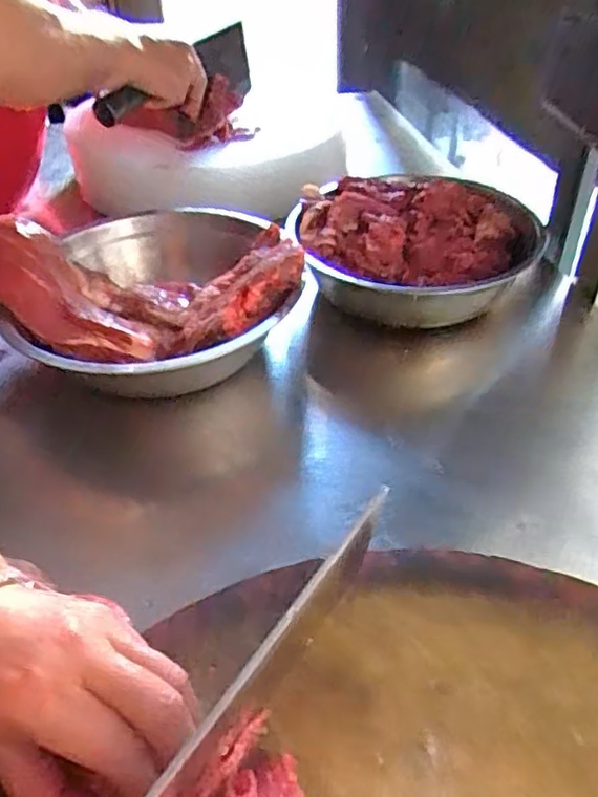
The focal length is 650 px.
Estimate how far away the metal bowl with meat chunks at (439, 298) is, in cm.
63.4
